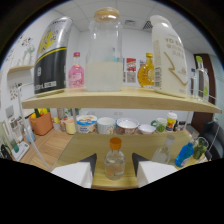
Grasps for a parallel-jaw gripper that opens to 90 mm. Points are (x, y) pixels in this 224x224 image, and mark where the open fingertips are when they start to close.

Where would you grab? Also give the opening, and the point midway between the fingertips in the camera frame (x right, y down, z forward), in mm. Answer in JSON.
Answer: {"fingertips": [[97, 152], [132, 157]], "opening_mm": 59, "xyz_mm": [4, 71, 131]}

